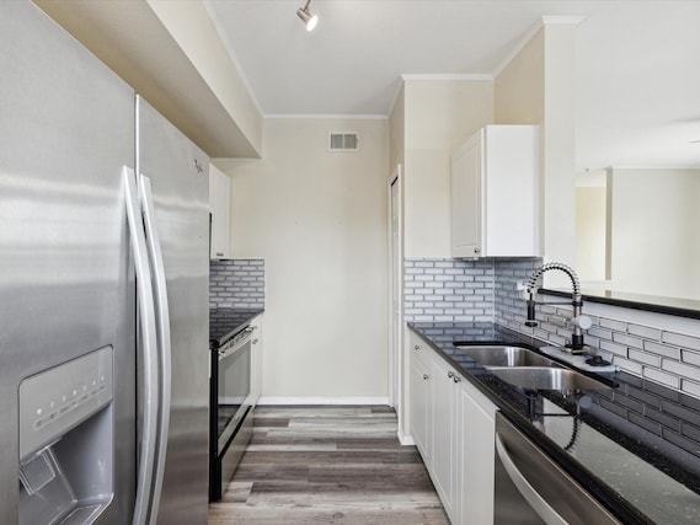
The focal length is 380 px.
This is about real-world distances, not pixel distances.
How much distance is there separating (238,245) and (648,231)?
248 inches

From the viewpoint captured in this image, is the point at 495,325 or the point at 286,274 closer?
the point at 495,325

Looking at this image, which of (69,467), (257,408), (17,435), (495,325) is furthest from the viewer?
(257,408)

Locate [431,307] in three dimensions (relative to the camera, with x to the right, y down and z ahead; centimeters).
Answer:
(60, 34, 287)

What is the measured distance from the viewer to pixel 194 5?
181 centimetres

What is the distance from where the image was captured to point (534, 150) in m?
2.26

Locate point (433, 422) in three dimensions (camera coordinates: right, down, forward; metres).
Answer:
(0.47, 0.91, 2.18)

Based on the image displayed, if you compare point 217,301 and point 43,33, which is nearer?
point 43,33

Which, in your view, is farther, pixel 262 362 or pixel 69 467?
pixel 262 362

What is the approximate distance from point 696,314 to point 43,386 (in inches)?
67.5

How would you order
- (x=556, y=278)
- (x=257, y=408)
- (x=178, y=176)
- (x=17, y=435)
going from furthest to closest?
(x=257, y=408)
(x=556, y=278)
(x=178, y=176)
(x=17, y=435)

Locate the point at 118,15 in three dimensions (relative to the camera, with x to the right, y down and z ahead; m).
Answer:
(-0.89, -0.95, 1.42)

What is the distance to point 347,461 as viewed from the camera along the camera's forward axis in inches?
102

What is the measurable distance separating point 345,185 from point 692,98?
3.39 meters

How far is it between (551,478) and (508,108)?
238 cm

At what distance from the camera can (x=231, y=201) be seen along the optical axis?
139 inches

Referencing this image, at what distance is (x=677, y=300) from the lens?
157 cm

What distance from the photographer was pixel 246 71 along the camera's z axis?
2.73 meters

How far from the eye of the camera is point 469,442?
1625mm

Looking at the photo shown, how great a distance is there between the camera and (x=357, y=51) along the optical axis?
8.17ft

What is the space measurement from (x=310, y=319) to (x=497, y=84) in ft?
8.09

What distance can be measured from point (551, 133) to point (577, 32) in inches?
28.0

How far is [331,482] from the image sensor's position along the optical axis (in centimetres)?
234
